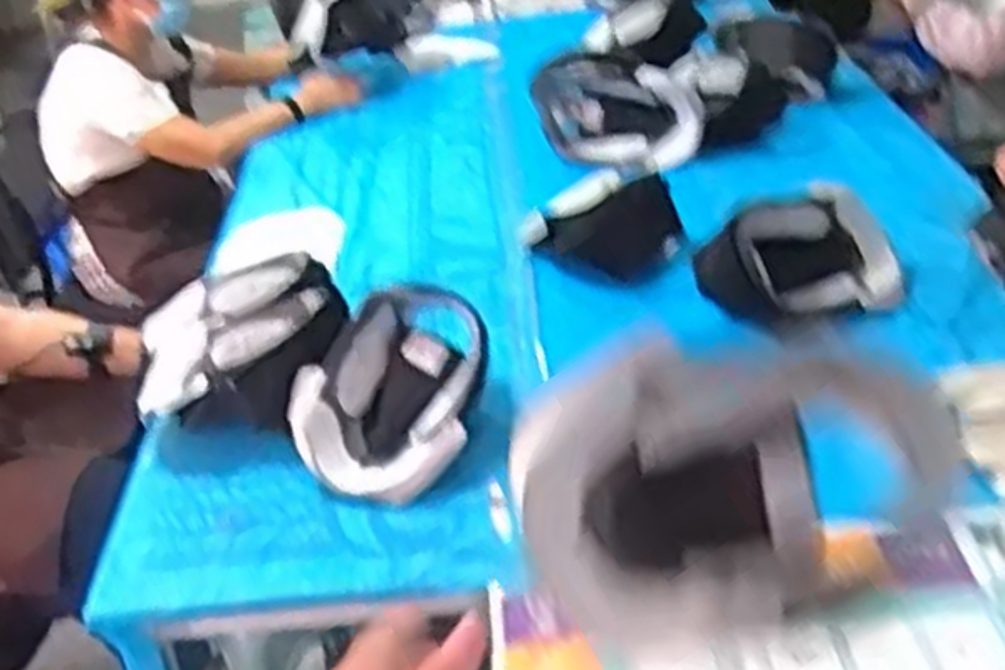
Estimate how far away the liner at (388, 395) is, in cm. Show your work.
Edge pixels: (391, 287), (391, 507)
Physical size ≈ 26.1 cm
Size in the image = 507 − 287 = 220 px
Focal length ≈ 1200 px
Distance = focal length × physical size / size in the image = 1200 × 26.1 / 220 = 142.4 cm
